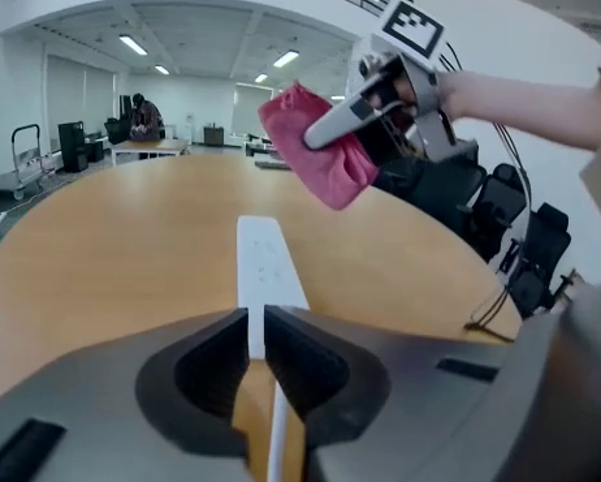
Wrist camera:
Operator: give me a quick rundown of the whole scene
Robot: A wrist or handheld camera looks across a large light-wood table in a white-walled office. A long white strip lies on the table near the jaws, and an arm at the upper right has a second gripper with a square marker on it. Black chairs are on the right, and a person is by another table in the back.
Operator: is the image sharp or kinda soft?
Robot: It's a bit soft overall, with the background lacking fine detail.
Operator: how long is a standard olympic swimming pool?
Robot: An Olympic swimming pool is 50 metres long.
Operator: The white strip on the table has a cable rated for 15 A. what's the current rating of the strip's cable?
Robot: 15 A
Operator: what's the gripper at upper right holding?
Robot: a pink cloth
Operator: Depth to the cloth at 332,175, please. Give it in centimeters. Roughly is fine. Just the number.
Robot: 21
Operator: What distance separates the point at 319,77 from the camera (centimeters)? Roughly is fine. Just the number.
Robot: 357
